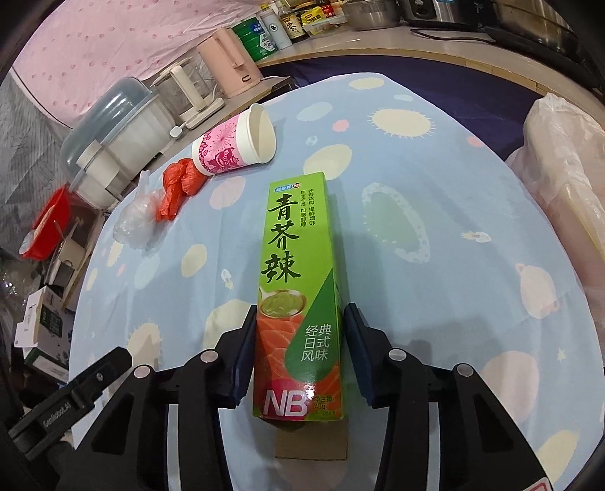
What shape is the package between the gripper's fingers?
A tall, narrow rectangular box
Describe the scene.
A black gripper is positioned around an upright carton on a table covered with a patterned light blue cloth. Paper cups and plastic bags lie on the table behind it. Kitchen items such as a kettle, bottles and metal bowls sit on a counter in the background.
To pick up the green box seen at (299, 264), how wide is it across? I need it in cm.
I'd say 3.9 cm.
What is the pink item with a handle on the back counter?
It looks like a pink electric kettle.
